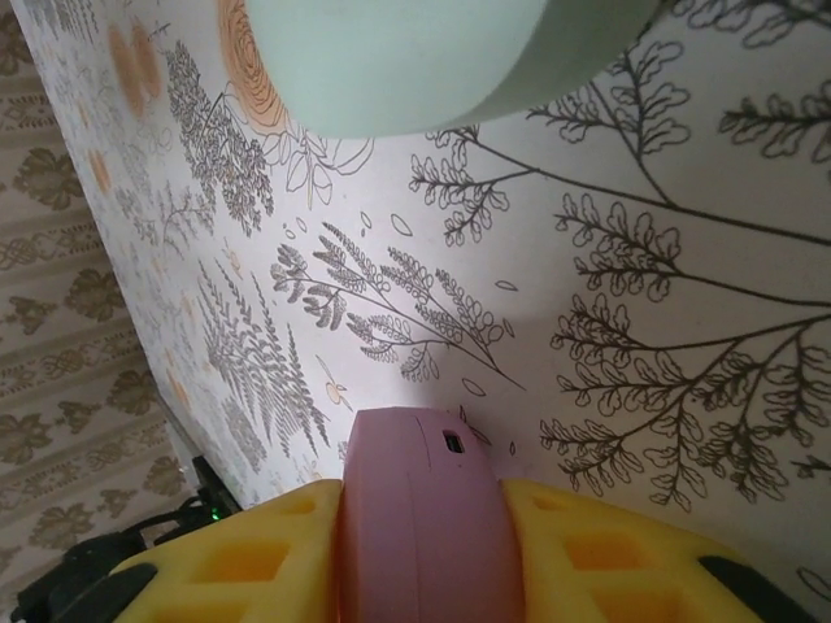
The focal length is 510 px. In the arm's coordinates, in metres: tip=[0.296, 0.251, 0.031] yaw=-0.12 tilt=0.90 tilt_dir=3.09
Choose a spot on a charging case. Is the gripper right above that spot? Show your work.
Charging case: pixel (422, 519)
Spot straight below the gripper: (505, 451)
Offset right in the image ≈ 0.011 m (measured in the arm's xy plane; from this camera angle, the point appears left of the landing spot)
Offset up in the image ≈ 0.014 m (measured in the arm's xy plane; from this camera angle, the point appears below the landing spot)
Image right, in the arm's axes = (cos(yaw), sin(yaw)) = (cos(-0.12), sin(-0.12)) = (0.993, -0.120)
Image up, in the arm's axes = (-sin(yaw), cos(yaw)) = (0.120, 0.993)
Move = offset right × image right + offset up × image up = 0.011 × (0.993, -0.120) + 0.014 × (0.120, 0.993) = (0.013, 0.013) m
New position = tip + move = (0.296, 0.251) + (0.013, 0.013) = (0.309, 0.264) m
Distance to move = √(0.013² + 0.013²) = 0.018 m
Lined up (within 0.02 m)? 0.018 < 0.02, so yes
